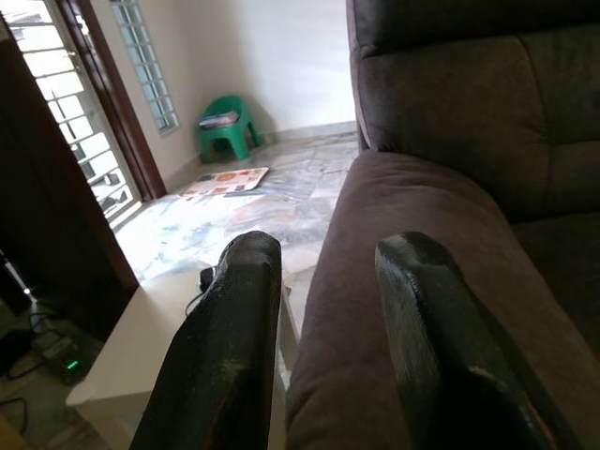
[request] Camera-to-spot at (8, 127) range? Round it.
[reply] Roughly 84 cm.
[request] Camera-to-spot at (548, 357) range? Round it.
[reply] Roughly 31 cm.
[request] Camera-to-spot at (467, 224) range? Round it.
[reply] Roughly 49 cm.
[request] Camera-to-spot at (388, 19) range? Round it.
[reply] Roughly 68 cm.
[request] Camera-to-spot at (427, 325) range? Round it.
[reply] Roughly 7 cm.
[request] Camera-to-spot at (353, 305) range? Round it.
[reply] Roughly 36 cm.
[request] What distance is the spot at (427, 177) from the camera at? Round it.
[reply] Roughly 63 cm.
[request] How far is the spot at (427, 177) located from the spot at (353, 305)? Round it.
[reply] Roughly 35 cm.
